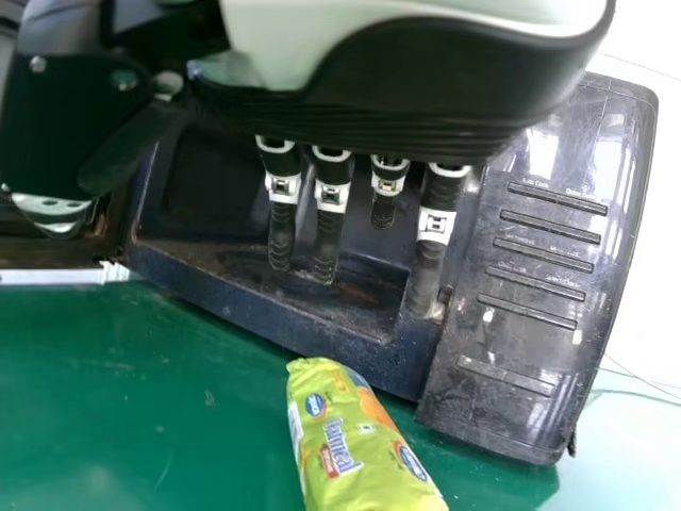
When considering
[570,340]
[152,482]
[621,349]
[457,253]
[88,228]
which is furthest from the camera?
[621,349]

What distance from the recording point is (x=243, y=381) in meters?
0.256

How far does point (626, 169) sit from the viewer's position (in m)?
0.199

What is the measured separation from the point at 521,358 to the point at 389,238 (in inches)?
14.81

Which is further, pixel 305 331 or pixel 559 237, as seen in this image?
pixel 305 331

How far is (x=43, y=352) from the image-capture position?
0.195 m

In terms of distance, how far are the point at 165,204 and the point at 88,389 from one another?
0.264m

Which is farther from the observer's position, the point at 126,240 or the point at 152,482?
the point at 126,240

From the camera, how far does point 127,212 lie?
1.238ft

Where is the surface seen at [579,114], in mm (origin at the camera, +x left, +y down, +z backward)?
(-142, -73, -214)

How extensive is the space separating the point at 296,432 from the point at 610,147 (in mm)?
238

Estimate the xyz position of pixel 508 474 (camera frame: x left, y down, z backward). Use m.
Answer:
(-0.096, 0.153, -0.203)

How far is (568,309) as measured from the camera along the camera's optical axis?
201mm

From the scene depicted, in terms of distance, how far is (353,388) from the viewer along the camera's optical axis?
0.617 ft

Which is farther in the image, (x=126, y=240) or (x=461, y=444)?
(x=126, y=240)

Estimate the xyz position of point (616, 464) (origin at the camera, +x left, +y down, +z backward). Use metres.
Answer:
(-0.199, 0.178, -0.219)

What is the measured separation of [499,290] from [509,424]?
0.082 metres

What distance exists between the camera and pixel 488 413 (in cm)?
20.9

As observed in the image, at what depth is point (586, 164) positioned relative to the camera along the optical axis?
20.9 cm

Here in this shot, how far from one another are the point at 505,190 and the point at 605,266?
7.6 centimetres

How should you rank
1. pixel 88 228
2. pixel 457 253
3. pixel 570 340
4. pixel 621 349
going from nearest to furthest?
pixel 570 340 → pixel 457 253 → pixel 88 228 → pixel 621 349

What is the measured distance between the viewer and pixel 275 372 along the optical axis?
283 millimetres

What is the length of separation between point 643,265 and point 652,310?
71 millimetres
